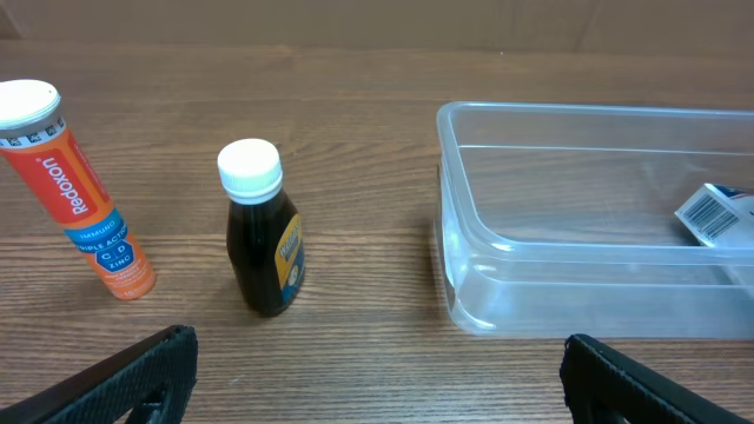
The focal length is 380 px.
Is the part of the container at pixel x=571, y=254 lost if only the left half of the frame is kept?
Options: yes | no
yes

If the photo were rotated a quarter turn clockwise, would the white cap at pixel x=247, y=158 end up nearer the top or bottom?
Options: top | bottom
top

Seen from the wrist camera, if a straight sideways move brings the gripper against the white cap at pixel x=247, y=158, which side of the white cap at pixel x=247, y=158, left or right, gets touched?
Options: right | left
right

